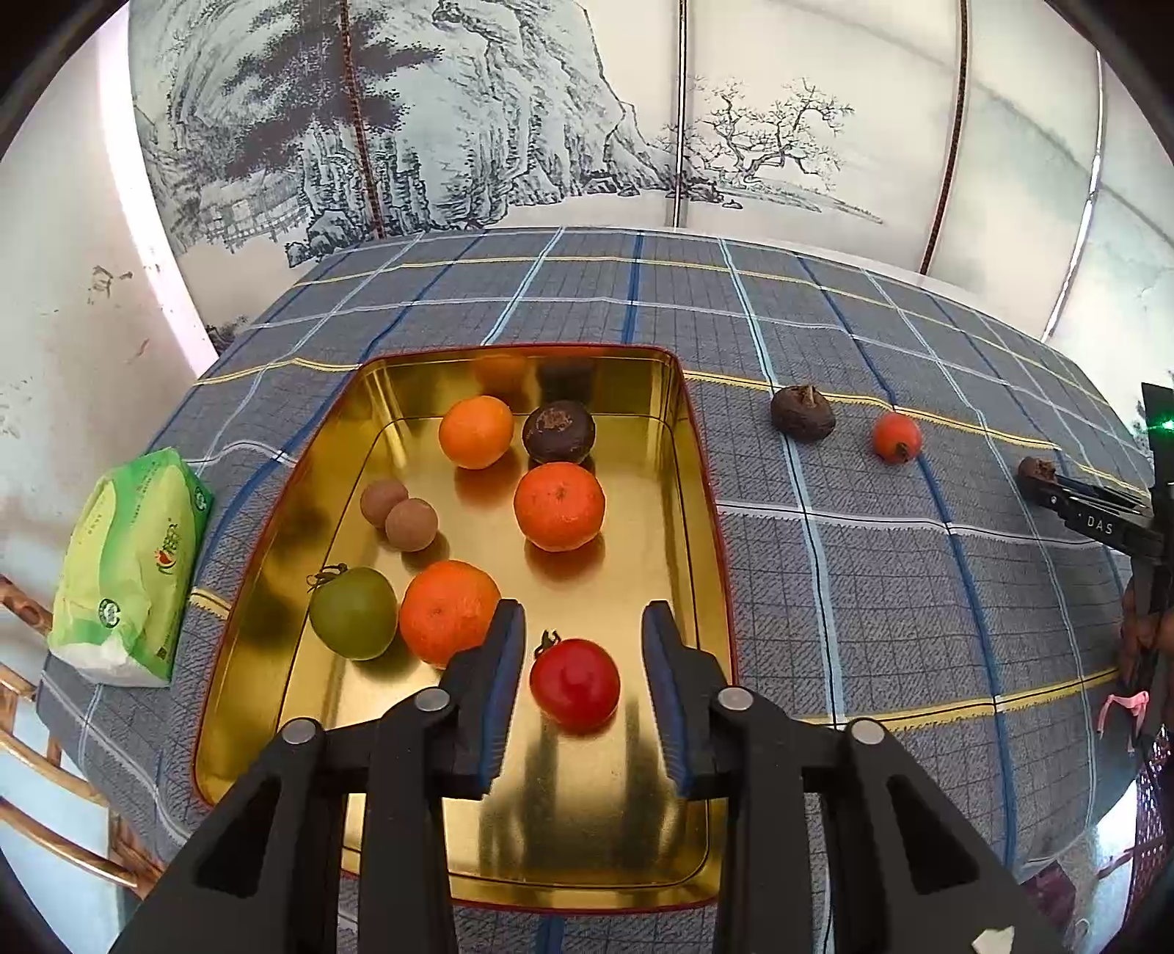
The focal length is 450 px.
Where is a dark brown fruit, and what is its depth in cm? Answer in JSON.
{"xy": [560, 432], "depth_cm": 22.3}
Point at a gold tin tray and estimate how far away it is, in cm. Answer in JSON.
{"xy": [580, 823], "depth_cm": 13.1}
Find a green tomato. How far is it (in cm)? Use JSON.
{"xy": [352, 604], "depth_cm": 15.3}
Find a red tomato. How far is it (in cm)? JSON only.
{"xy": [572, 674], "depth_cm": 14.1}
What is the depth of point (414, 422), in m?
0.26
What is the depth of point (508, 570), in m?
0.20
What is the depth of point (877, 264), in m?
0.51
